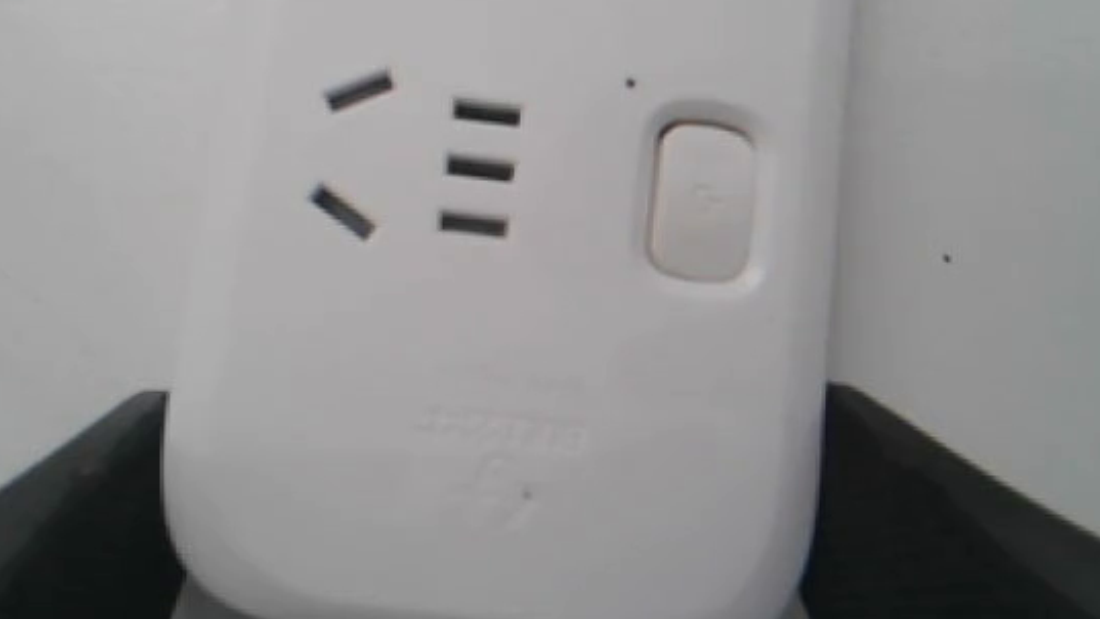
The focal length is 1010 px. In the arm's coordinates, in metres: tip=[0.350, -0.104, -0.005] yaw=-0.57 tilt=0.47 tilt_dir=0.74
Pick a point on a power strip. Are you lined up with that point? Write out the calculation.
Power strip: at (509, 300)
Spot straight below the gripper: (497, 502)
Gap right in the image ~ -0.001 m
Gap up in the image ~ 0.023 m
Image right, in the arm's axes = (cos(yaw), sin(yaw)) = (cos(-0.57), sin(-0.57)) = (0.842, -0.540)
Image up, in the arm's axes = (-sin(yaw), cos(yaw)) = (0.540, 0.842)
Move = gap right * image right + gap up * image up = -0.001 * (0.842, -0.540) + 0.023 * (0.540, 0.842) = (0.012, 0.020) m
New position = tip + move = (0.350, -0.104) + (0.012, 0.020) = (0.362, -0.084) m
Distance to move = sqrt(0.012**2 + 0.020**2) = 0.023 m
Lined up (within 0.02 m)? 0.023 >= 0.02, so no
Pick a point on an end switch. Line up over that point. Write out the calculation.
End switch: at (703, 197)
Spot straight below the gripper: (497, 502)
Gap right in the image ~ 0.021 m
Gap up in the image ~ 0.035 m
Image right, in the arm's axes = (cos(yaw), sin(yaw)) = (cos(-0.57), sin(-0.57)) = (0.842, -0.540)
Image up, in the arm's axes = (-sin(yaw), cos(yaw)) = (0.540, 0.842)
Move = gap right * image right + gap up * image up = 0.021 * (0.842, -0.540) + 0.035 * (0.540, 0.842) = (0.037, 0.018) m
New position = tip + move = (0.350, -0.104) + (0.037, 0.018) = (0.387, -0.086) m
Distance to move = sqrt(0.037**2 + 0.018**2) = 0.041 m
Lined up to begin with (within 0.02 m)? 0.041 >= 0.02, so no
